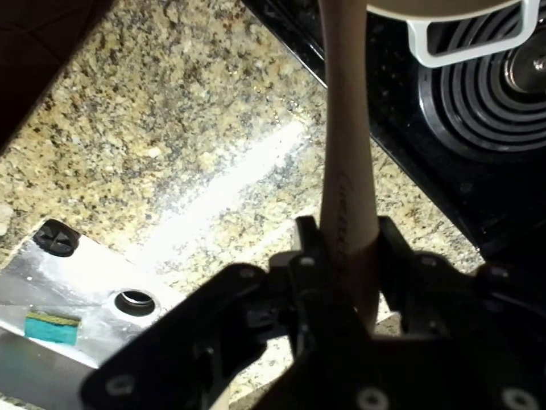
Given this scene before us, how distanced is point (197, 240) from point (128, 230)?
98 millimetres

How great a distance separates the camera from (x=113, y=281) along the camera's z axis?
0.88m

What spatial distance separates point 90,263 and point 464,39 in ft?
2.49

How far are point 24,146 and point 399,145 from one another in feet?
1.45

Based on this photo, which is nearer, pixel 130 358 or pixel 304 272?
pixel 130 358

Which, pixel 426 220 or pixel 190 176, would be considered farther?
pixel 426 220

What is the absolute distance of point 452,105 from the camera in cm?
42.4

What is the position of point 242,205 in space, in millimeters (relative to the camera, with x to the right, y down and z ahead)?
(-42, 1, 568)

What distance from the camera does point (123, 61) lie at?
1.474 feet

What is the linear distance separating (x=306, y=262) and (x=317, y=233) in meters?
0.03

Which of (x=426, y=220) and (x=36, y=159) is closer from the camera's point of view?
(x=36, y=159)

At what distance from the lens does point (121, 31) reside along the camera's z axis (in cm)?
43.0

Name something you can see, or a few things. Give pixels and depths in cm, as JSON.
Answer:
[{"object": "spatula", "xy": [347, 137], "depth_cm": 15.5}, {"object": "sink", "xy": [89, 285], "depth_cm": 87.9}]

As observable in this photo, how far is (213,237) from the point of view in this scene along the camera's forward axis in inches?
23.71

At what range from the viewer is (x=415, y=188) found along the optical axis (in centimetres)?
55.7

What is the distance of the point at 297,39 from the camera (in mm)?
381

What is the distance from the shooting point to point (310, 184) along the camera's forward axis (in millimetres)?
550

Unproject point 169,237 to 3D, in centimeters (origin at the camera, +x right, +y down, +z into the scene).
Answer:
(-14.9, 4.6, 59.8)
